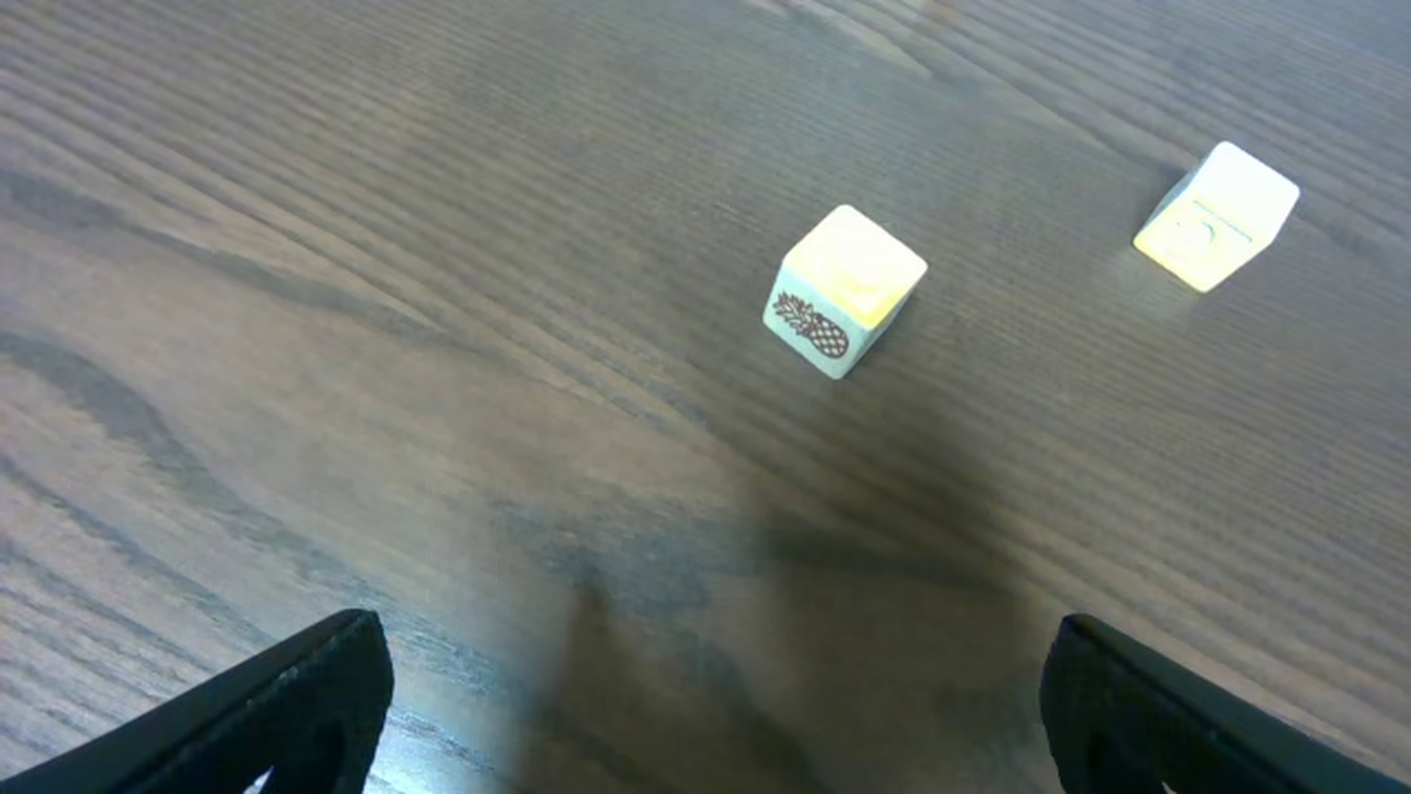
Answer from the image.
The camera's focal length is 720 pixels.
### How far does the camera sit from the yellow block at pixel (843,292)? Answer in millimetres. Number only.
182

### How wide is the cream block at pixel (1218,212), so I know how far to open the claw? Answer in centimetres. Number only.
3.1

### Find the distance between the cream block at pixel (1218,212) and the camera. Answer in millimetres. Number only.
219

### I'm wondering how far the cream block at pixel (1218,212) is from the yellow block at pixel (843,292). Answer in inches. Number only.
5.2

